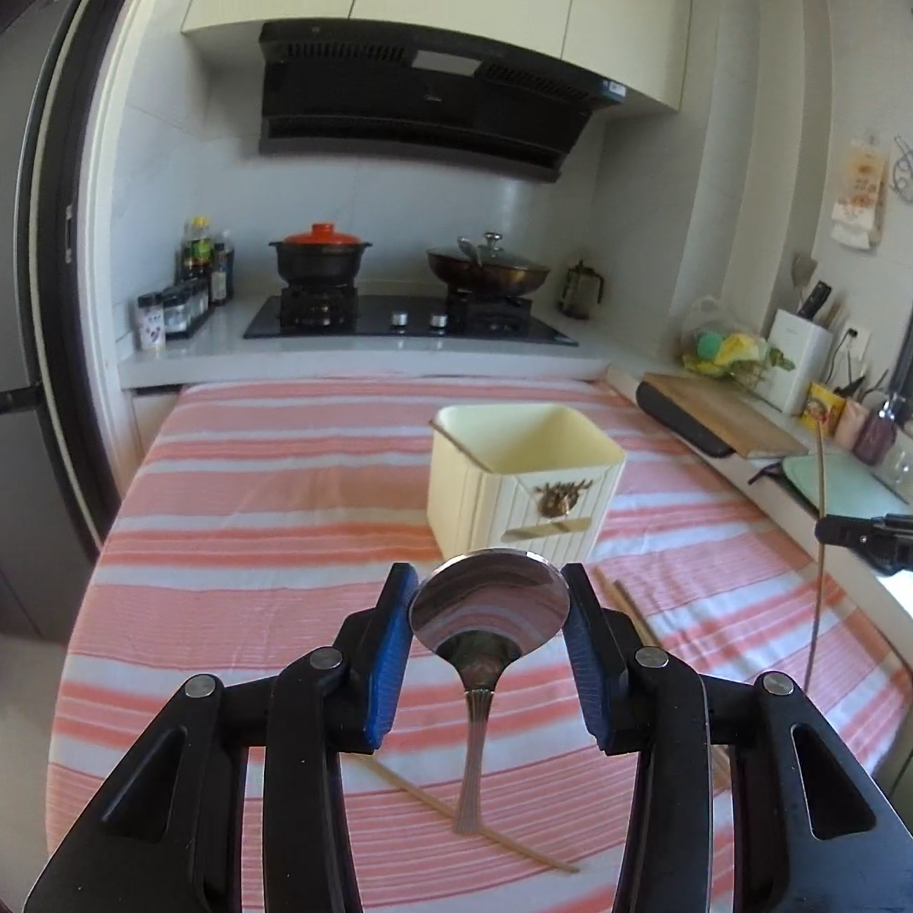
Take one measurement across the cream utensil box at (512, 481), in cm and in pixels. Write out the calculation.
Real span ≈ 17.7 cm
Edge pixels: (430, 477), (615, 487)
Apparent span = √((615 - 430)² + (487 - 477)²) = 185 px
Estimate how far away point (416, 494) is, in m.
0.499
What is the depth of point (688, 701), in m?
0.061
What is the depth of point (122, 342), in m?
0.578
